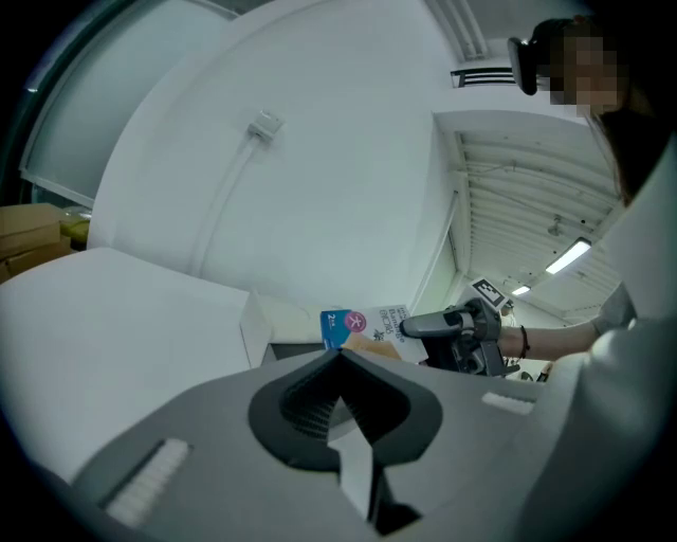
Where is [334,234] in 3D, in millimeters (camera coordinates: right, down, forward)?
(-14, -156, 698)

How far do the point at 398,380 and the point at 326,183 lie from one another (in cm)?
65.6

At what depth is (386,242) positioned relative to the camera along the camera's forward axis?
3.220 feet

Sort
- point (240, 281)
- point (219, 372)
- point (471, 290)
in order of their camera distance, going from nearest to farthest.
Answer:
point (219, 372) < point (471, 290) < point (240, 281)

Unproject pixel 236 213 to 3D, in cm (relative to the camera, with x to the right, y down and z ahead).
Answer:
(-31.0, -17.2, 42.6)

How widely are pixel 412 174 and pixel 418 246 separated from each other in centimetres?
63.7

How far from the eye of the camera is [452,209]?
1714 mm

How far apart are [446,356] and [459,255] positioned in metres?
4.335

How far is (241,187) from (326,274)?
490 mm

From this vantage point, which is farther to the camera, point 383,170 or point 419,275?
point 419,275

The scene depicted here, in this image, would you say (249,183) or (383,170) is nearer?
(249,183)

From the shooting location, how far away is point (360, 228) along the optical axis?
0.786 meters

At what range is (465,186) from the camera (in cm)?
163.2

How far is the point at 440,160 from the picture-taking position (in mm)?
1176

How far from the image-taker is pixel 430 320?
19.3 centimetres

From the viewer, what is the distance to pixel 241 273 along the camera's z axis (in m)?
0.494

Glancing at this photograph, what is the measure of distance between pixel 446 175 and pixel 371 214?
135.5 centimetres

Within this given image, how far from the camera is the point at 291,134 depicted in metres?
0.435

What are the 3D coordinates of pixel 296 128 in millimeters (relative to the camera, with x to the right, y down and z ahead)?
(-141, -484, 434)

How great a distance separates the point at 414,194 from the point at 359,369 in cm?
124.2

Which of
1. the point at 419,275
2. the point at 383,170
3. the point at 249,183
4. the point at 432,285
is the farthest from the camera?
the point at 432,285

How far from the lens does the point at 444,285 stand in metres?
3.672

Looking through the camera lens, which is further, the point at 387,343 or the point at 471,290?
the point at 471,290
